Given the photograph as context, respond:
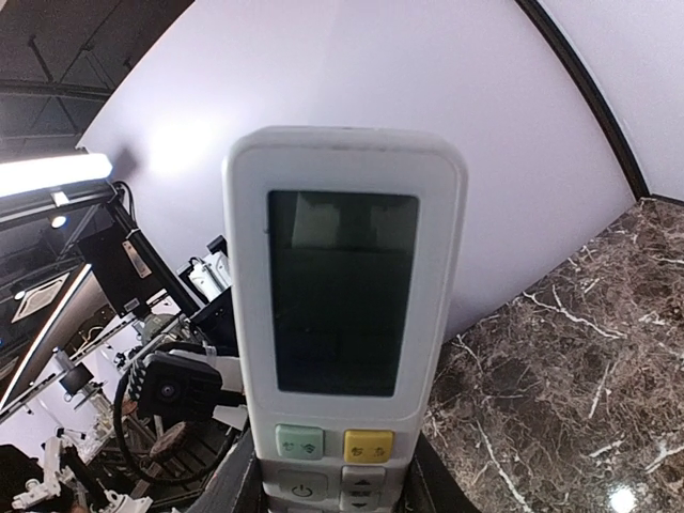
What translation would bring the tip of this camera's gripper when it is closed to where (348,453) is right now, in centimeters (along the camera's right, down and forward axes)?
(0.3, -1.0, -2.2)

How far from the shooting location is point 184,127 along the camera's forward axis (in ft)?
2.379

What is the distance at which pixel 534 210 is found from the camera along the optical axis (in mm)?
660

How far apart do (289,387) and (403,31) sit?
28.70 inches

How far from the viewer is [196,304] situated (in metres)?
0.832

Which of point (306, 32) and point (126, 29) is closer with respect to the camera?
point (306, 32)

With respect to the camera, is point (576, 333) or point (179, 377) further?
point (576, 333)

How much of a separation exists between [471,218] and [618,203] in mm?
355

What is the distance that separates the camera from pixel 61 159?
1.879ft

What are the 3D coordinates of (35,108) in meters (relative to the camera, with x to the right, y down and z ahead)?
(-2.457, -1.236, 2.175)

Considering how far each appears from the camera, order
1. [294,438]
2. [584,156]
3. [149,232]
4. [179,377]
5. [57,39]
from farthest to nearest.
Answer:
[57,39]
[149,232]
[584,156]
[179,377]
[294,438]

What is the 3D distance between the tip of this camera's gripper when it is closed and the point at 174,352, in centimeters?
14.4

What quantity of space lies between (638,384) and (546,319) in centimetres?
24.1

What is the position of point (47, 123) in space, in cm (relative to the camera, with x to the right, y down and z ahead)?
(-247.4, -116.6, 237.6)

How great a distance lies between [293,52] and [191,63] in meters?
0.231

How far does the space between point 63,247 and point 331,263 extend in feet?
16.816

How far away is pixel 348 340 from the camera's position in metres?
0.063

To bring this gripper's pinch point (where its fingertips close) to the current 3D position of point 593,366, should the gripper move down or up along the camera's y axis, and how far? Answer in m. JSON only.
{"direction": "down", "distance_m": 0.093}

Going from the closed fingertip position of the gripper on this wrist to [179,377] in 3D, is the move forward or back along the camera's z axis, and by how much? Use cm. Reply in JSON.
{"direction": "forward", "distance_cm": 9.7}

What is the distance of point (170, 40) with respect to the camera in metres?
0.675

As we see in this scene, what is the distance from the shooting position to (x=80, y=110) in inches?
96.34

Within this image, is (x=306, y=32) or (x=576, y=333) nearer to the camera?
(x=576, y=333)

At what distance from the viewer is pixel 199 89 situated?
69.8cm

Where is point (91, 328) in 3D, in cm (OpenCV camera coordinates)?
(-310.0, 91.7, 396.9)

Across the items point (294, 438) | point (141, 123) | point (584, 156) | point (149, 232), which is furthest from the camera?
point (149, 232)

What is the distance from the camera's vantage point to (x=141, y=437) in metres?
2.851

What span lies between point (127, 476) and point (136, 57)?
3946mm
